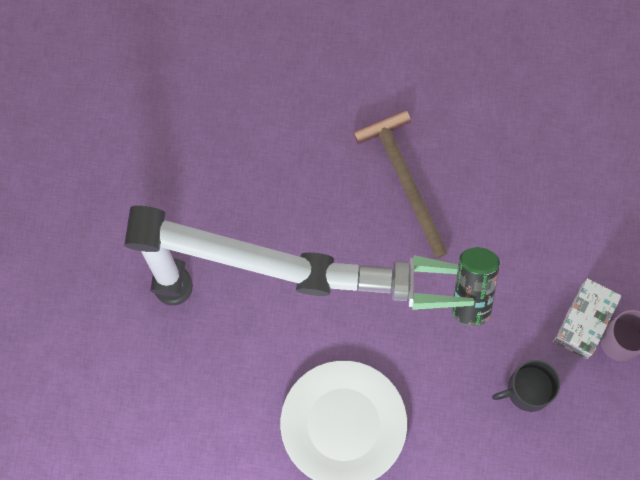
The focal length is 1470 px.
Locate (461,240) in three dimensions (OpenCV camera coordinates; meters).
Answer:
(0.268, 0.001, 2.785)

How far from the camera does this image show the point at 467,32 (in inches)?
113.25

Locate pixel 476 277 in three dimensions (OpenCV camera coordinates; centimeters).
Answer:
(25.2, 6.0, 236.4)

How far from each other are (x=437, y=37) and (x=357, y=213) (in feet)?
1.271

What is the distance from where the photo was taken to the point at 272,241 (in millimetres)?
2788

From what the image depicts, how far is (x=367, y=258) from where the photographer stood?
9.118 ft

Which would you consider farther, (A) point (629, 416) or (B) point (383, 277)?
(A) point (629, 416)

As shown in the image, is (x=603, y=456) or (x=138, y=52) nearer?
(x=603, y=456)

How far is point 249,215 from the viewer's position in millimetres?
2799

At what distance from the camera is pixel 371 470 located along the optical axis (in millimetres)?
2676

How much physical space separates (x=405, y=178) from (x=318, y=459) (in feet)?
1.811

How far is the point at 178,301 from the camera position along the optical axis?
8.963 ft

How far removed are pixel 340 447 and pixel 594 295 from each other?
0.541m

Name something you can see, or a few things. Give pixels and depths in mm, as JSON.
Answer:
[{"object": "hammer", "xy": [403, 173], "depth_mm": 2789}, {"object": "box", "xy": [587, 319], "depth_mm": 2675}]

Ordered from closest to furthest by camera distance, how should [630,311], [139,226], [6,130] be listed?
[139,226], [630,311], [6,130]

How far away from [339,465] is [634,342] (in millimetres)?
594

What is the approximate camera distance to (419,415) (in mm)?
2714

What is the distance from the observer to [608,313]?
105.40 inches
